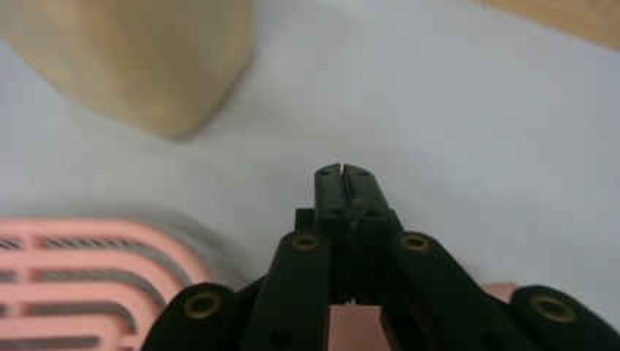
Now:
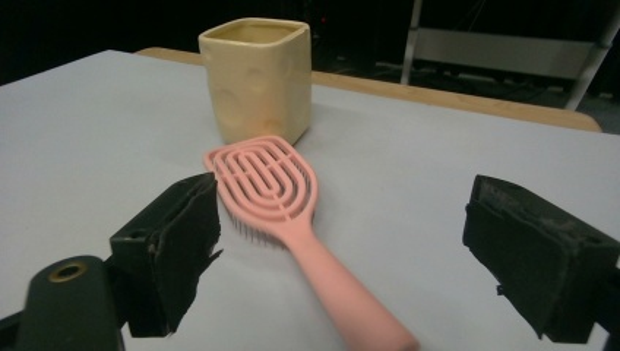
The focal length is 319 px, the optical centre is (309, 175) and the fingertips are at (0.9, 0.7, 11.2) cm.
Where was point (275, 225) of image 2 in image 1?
out of view
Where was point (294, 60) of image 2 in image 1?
out of view
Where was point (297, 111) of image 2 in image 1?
[214, 34]
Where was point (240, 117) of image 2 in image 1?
[64, 64]
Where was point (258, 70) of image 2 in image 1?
out of view
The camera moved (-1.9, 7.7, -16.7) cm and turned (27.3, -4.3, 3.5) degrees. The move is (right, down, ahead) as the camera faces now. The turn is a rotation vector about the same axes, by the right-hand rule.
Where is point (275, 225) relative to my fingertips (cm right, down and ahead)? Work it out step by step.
Match in image 1: out of view, so can't triangulate
Depth by eye ≈ 21.6 cm
Right of the camera = (x - centre x) * depth / focal length = (275 - 309) * 21.6 / 319 = -2.3 cm
Down from the camera = (y - centre y) * depth / focal length = (225 - 175) * 21.6 / 319 = 3.4 cm
From the fingertips = (right, down, depth) - fingertips = (-2.3, 3.4, 21.6) - (0.9, 0.7, 11.2) = (-3.2, 2.7, 10.4) cm
Between the fingers? no
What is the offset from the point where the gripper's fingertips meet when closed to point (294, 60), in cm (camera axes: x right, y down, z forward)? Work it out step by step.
Match in image 1: out of view, so can't triangulate
Depth by eye ≈ 28.0 cm
Right of the camera = (x - centre x) * depth / focal length = (294 - 309) * 28.0 / 319 = -1.3 cm
Down from the camera = (y - centre y) * depth / focal length = (60 - 175) * 28.0 / 319 = -10.1 cm
From the fingertips = (right, down, depth) - fingertips = (-1.3, -10.1, 28.0) - (0.9, 0.7, 11.2) = (-2.2, -10.8, 16.8) cm
Between the fingers? no
